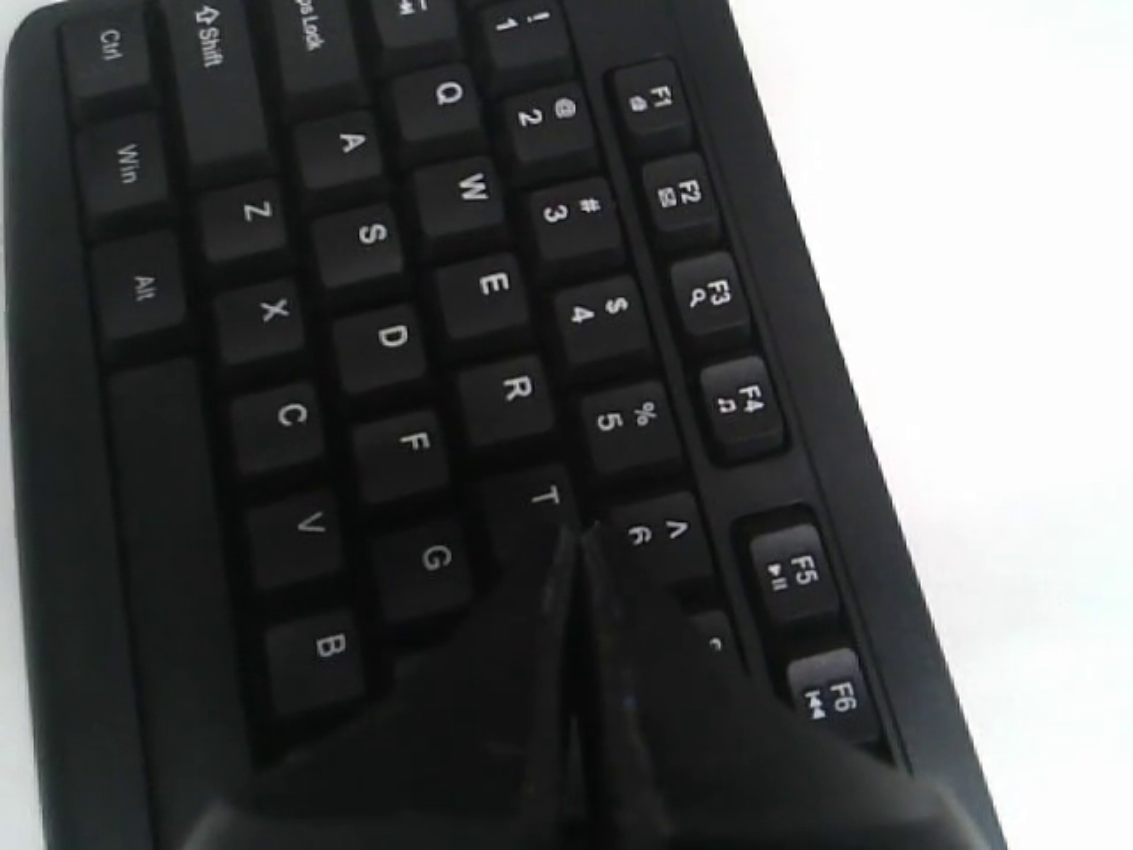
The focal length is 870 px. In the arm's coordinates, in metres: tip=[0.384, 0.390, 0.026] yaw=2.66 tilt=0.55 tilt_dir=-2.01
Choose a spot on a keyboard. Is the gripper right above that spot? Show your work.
Keyboard: at (392, 284)
Where the gripper would land: (575, 625)
Gap right in the image ≈ -0.032 m
Gap up in the image ≈ 0.057 m
Image right, in the arm's axes = (cos(yaw), sin(yaw)) = (cos(2.66), sin(2.66)) = (-0.886, 0.463)
Image up, in the arm's axes = (-sin(yaw), cos(yaw)) = (-0.463, -0.886)
Move = gap right × image right + gap up × image up = -0.032 × (-0.886, 0.463) + 0.057 × (-0.463, -0.886) = (0.002, -0.065) m
New position = tip + move = (0.384, 0.390) + (0.002, -0.065) = (0.386, 0.325) m
Length of the move = √(0.002² + (-0.065)²) = 0.065 m
Lined up (within 0.02 m)? 0.065 ≥ 0.02, so no
